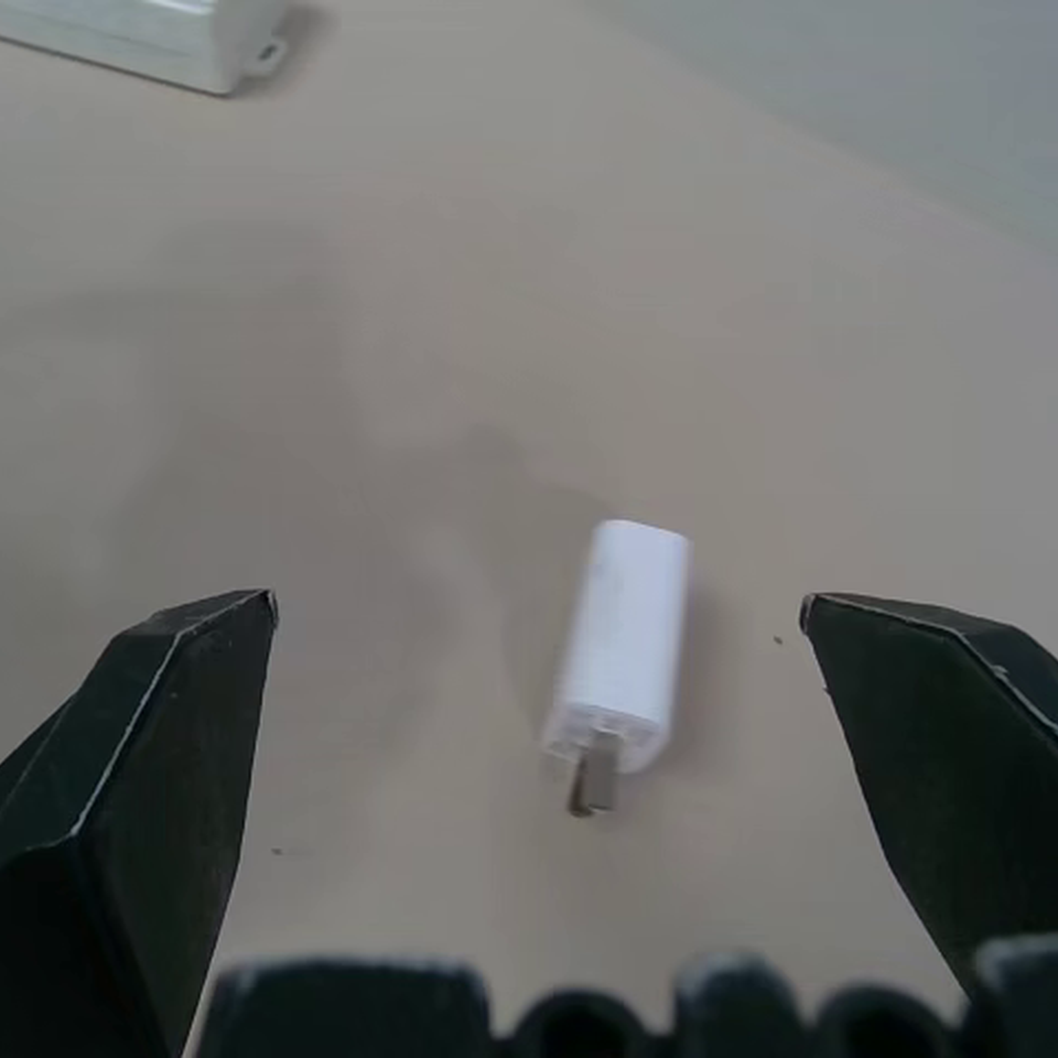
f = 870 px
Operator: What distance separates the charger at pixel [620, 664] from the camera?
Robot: The camera is 17.3 cm from the charger at pixel [620, 664].
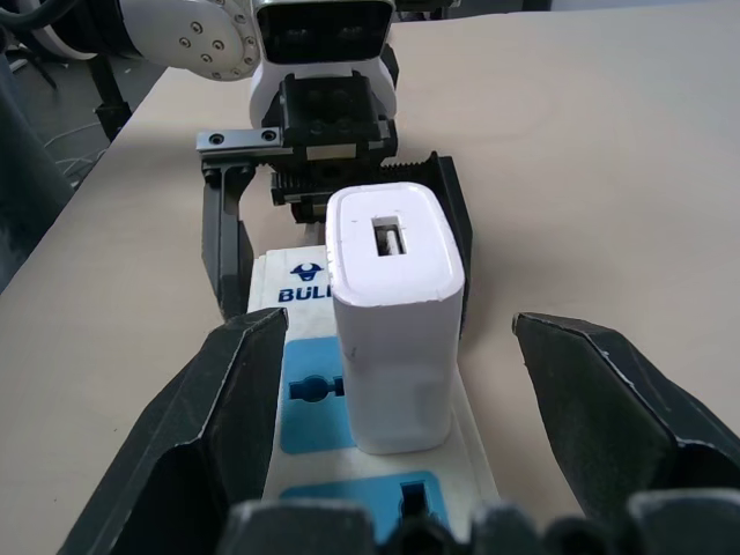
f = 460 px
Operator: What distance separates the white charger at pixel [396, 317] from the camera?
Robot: The camera is 8.3 cm from the white charger at pixel [396, 317].
